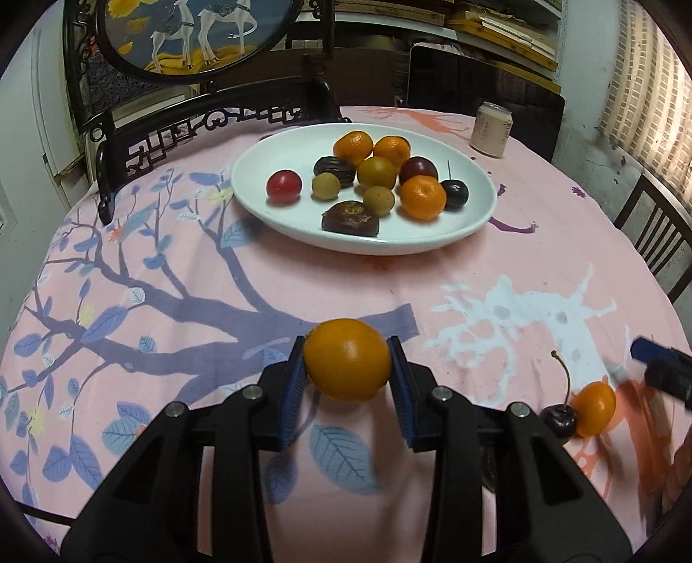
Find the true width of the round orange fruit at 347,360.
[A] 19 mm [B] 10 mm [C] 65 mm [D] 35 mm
[D]
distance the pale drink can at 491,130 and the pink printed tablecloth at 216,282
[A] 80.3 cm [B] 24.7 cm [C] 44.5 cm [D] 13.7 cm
[C]
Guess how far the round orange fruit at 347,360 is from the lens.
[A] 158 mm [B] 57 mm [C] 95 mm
[C]
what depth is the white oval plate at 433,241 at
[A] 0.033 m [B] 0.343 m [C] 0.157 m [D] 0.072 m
[C]
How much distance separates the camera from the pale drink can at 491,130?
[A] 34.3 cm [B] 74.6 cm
[A]
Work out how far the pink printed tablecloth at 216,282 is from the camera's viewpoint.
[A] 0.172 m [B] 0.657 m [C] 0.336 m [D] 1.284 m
[A]
